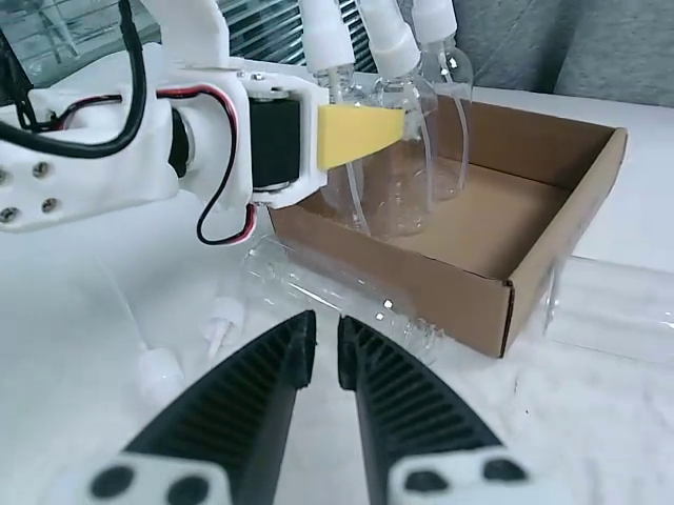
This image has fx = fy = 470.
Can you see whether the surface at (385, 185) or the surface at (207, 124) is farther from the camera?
The surface at (385, 185), it's more distant.
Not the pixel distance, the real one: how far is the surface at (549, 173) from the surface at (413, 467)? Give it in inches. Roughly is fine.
Somewhere around 11 inches.
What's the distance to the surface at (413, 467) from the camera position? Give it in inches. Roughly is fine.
3 inches.
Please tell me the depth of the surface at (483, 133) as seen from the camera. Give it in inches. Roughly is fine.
Somewhere near 13 inches.
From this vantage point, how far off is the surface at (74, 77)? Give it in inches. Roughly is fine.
25 inches from the camera.
